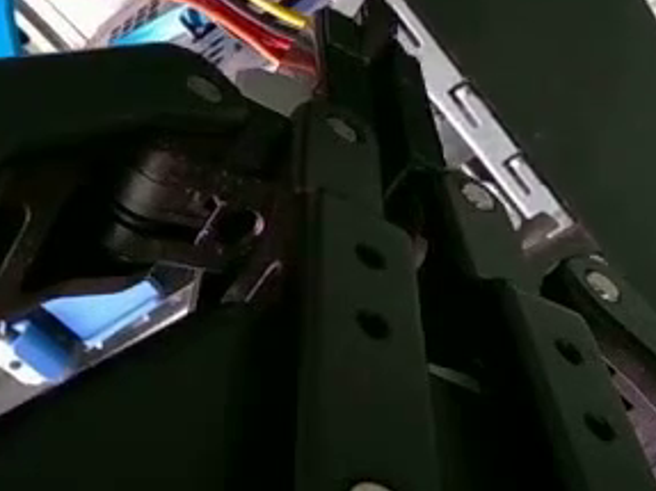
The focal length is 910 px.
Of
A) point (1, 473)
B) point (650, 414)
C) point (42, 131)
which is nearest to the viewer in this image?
point (1, 473)

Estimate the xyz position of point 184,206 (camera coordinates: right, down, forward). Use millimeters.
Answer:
(-18, -5, 111)

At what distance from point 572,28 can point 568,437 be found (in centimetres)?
10.8

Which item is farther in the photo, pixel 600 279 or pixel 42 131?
pixel 600 279

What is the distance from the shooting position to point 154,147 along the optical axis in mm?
104

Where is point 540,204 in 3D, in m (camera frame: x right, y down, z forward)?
(0.047, -0.010, 0.202)

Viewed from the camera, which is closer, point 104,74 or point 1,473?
point 1,473

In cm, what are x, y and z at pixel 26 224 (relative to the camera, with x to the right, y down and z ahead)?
(-3.2, -0.2, 9.5)

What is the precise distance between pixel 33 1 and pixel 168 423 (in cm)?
29.1

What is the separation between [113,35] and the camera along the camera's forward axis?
0.328 m

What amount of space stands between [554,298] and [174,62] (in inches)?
2.34

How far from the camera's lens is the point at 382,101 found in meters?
0.147

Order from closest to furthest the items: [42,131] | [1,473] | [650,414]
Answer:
[1,473]
[42,131]
[650,414]

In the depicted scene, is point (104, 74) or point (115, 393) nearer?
point (115, 393)

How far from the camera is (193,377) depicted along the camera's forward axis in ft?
0.265

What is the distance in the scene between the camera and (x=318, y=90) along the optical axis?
0.453 ft

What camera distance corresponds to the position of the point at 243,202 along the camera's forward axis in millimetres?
113

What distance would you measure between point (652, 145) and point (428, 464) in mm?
135

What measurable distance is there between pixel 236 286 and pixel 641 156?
11.4cm

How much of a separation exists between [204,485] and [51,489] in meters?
0.012

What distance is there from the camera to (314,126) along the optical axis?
0.116 metres

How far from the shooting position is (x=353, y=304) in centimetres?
8.6

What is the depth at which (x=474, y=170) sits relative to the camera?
215 mm
